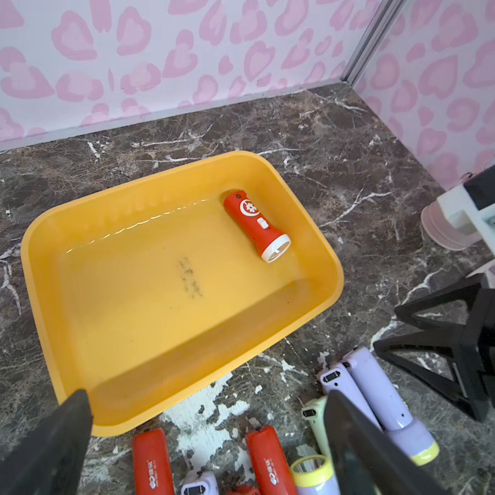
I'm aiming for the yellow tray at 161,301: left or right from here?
Left.
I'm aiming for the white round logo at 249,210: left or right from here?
Right.
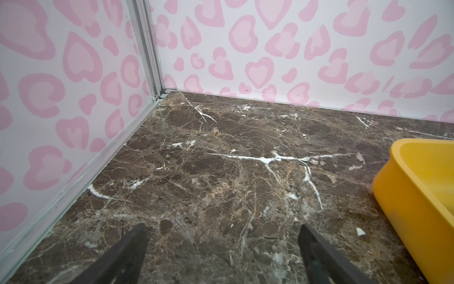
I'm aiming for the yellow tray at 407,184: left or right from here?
Right.
